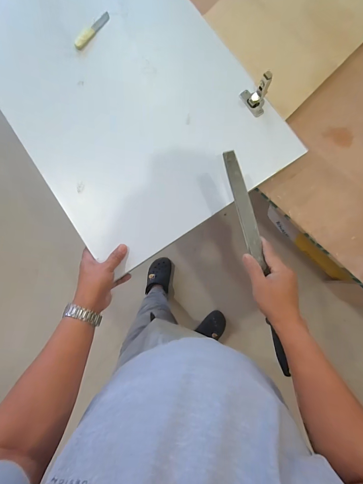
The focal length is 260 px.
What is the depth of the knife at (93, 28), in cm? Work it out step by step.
Opposite edges: (107, 12), (75, 48)
Actual size parallel to the image plane ~ 10.4 cm
Apparent size = sqrt((107 - 75)**2 + (48 - 12)**2) = 48 px
Distance = focal length * actual size / apparent size = 260 * 10.4 / 48 = 56.3 cm
